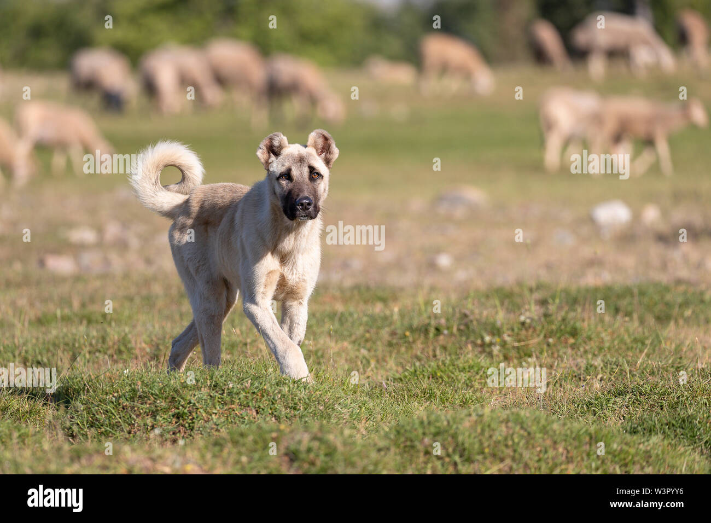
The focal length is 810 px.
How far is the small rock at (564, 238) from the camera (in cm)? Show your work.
Opposite edges: (553, 237), (575, 237)
Real span ≈ 36.4 cm
Span in pixels = 575 − 553 = 22 px
Distance from the camera = focal length × real span ÷ span in pixels = 810 × 36.4 ÷ 22 = 1340.2 cm
